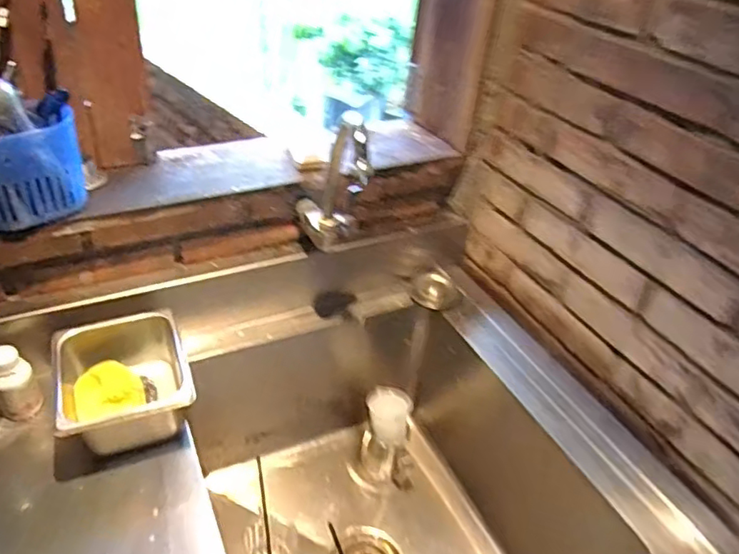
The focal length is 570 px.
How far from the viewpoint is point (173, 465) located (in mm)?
693

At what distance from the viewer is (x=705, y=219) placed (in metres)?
0.64

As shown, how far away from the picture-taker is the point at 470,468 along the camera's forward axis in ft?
3.60

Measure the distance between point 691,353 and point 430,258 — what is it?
1.468 ft

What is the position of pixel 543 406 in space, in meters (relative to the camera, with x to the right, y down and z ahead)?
(0.258, 0.193, 0.876)

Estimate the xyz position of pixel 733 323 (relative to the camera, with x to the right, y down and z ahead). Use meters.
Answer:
(0.389, 0.049, 0.647)

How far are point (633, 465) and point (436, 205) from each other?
19.11 inches

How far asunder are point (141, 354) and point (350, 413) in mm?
448

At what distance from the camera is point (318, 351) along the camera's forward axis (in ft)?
3.36

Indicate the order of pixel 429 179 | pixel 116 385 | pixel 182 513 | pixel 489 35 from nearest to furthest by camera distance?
pixel 182 513
pixel 116 385
pixel 489 35
pixel 429 179

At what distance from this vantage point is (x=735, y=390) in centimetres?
65.9

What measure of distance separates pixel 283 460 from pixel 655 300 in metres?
0.66

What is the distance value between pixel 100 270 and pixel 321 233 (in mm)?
315

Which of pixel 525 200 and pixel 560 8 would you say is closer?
pixel 560 8

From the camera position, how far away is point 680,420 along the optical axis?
28.55 inches

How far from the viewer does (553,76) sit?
774 mm

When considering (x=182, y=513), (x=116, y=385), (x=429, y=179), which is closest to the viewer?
(x=182, y=513)

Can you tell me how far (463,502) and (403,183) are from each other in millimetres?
551

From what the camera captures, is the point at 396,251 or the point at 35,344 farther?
the point at 396,251

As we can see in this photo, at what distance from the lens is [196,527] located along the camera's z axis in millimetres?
640

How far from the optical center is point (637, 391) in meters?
0.78

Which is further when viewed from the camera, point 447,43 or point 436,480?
point 436,480

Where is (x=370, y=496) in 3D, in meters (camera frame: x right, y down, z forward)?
(0.000, 0.386, 1.011)
